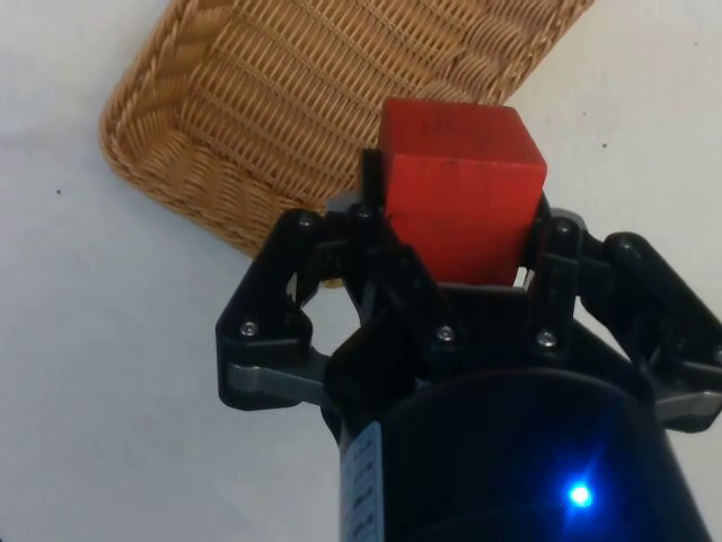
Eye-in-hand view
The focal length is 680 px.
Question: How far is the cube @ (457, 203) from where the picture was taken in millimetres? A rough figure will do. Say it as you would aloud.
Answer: one hundred ninety-three millimetres

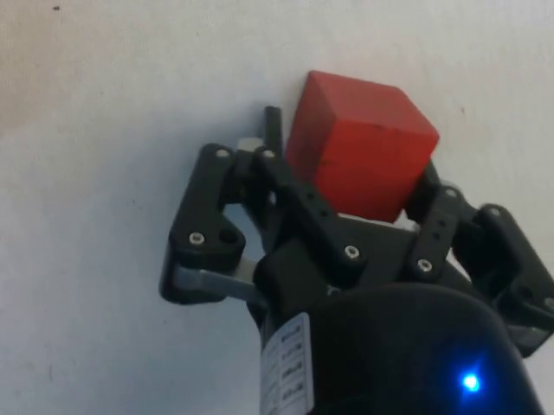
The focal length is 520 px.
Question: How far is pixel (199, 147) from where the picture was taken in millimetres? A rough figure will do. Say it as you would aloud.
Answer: two hundred sixty millimetres

